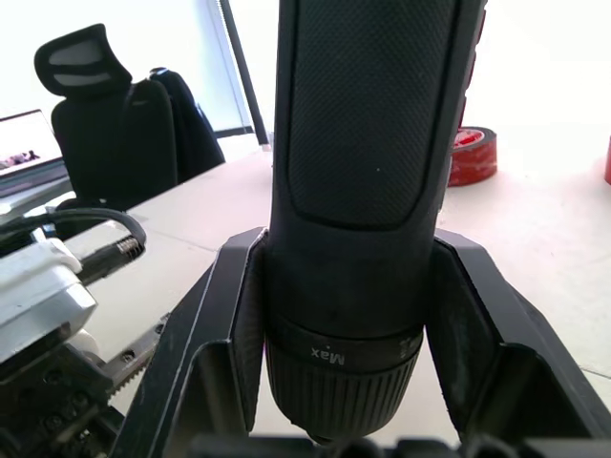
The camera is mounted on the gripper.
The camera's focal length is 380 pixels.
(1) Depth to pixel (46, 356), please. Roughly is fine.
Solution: 0.14 meters.
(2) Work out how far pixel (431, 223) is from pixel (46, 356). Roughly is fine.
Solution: 0.15 meters.
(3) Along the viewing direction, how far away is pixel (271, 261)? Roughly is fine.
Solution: 0.08 meters.
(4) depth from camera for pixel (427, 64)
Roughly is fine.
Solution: 0.06 meters.
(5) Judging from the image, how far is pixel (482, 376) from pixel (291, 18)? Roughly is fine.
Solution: 0.07 meters.
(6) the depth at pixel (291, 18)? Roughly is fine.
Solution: 0.06 meters.
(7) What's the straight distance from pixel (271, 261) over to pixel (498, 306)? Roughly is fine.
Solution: 0.04 meters.
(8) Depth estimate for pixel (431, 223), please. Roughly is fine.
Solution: 0.07 meters.
